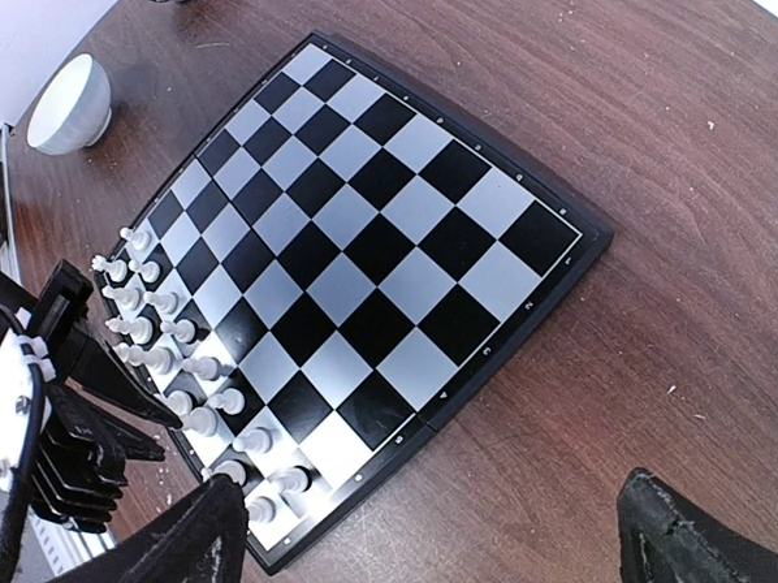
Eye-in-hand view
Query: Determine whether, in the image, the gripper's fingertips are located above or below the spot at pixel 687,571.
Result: above
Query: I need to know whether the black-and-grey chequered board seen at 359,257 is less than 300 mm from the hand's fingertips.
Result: yes
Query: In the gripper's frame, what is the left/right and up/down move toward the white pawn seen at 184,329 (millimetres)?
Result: left by 160 mm and down by 56 mm
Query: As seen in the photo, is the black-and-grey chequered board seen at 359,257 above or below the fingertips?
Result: above
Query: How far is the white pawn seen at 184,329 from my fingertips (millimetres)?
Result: roughly 233 mm
